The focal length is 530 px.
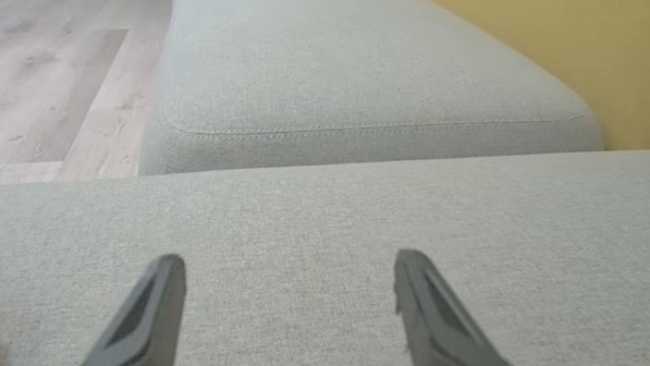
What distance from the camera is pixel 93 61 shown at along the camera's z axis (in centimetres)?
186.8

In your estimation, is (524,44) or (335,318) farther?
(524,44)

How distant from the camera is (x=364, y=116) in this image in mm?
611

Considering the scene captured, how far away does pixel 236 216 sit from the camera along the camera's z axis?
0.35 metres

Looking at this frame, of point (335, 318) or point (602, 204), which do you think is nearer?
point (335, 318)

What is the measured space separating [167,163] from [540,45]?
2.000 feet

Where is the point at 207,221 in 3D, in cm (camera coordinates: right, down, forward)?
(-7.7, 2.5, 34.3)

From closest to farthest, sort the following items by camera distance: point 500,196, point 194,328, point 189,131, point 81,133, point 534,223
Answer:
point 194,328, point 534,223, point 500,196, point 189,131, point 81,133

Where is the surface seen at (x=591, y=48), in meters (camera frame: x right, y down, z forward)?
(0.356, -0.179, 0.747)

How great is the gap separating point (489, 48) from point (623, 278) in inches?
22.79

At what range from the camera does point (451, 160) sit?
1.502 feet

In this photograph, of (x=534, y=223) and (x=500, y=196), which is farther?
(x=500, y=196)

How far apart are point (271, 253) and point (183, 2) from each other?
3.142ft

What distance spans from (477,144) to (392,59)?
0.17 metres

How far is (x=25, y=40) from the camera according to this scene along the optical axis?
2059mm

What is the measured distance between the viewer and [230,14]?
2.983ft

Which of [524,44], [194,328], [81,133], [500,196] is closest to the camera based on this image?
[194,328]

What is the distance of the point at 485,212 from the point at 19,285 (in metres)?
0.29

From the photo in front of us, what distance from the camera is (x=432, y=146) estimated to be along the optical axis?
0.62 meters

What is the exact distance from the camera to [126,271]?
0.29m

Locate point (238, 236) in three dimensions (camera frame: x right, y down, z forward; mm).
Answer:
(-54, 34, 327)

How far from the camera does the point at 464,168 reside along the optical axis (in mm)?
442

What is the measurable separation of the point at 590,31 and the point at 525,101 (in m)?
0.18
